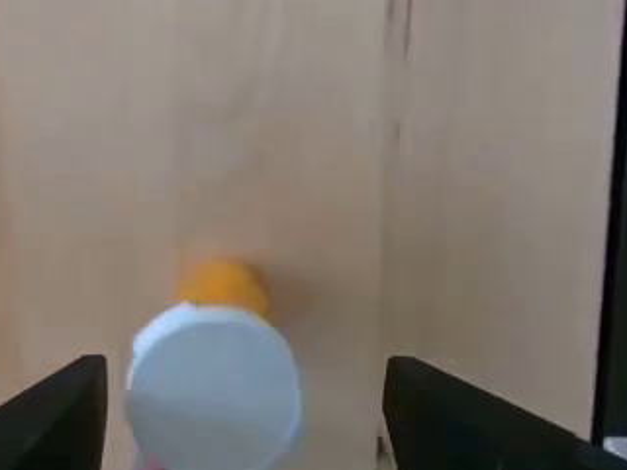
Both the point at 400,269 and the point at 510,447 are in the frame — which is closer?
the point at 510,447

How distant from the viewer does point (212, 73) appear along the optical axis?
0.496 ft

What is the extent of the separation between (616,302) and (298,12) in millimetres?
105

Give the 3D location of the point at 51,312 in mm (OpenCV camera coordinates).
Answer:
(-67, 20, 153)

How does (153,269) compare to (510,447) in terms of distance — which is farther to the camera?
(153,269)

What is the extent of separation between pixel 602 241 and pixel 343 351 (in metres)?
0.068

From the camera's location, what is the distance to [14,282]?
0.494 feet

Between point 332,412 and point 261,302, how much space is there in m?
0.040

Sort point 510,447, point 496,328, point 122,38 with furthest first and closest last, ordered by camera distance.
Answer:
point 496,328 > point 122,38 > point 510,447

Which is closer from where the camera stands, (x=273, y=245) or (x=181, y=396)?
(x=181, y=396)

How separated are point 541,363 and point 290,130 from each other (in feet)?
0.286

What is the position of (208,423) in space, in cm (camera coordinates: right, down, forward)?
(-1.5, 2.8, 9.0)

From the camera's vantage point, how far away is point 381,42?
156 mm

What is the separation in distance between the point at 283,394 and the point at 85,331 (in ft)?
0.272

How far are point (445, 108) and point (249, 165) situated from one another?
48 millimetres

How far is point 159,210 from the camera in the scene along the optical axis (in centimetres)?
15.4

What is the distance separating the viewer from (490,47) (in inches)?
6.27

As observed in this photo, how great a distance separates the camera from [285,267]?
6.29 inches

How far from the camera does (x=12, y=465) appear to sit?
61 mm

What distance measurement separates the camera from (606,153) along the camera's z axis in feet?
0.545

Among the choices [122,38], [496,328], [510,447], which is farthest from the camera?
[496,328]

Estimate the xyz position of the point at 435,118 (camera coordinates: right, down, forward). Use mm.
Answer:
(28, -27, 160)

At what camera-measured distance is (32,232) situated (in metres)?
0.150
